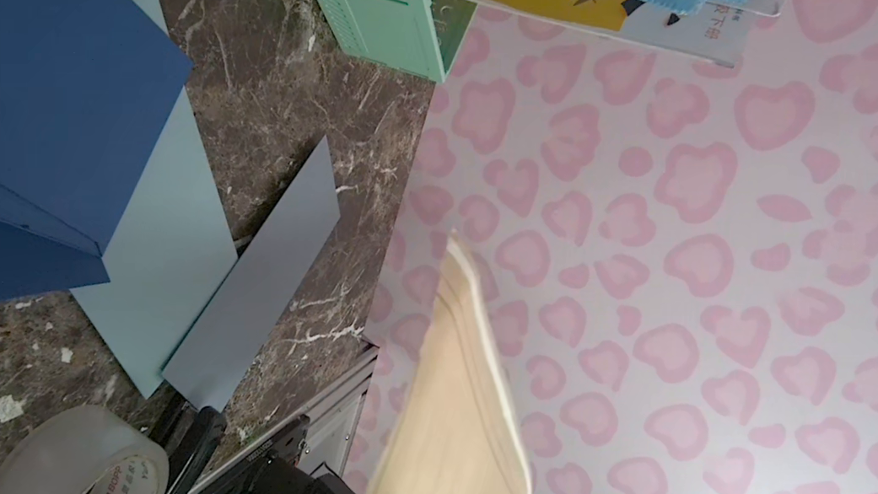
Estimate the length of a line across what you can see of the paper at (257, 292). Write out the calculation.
Physical span ≈ 21.3 cm
Edge pixels: (186, 398), (334, 180)
Apparent span = √((334 − 186)² + (398 − 180)²) = 263 px
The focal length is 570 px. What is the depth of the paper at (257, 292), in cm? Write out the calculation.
Depth = focal length × physical span ÷ apparent span = 570 × 21.3 ÷ 263 = 46.2 cm
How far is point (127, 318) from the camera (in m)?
0.34
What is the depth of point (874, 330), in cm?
62.1
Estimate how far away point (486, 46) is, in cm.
72.9
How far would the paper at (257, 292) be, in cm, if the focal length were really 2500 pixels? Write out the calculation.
Depth = focal length × physical span ÷ apparent span = 2500 × 21.3 ÷ 263 = 202.5 cm
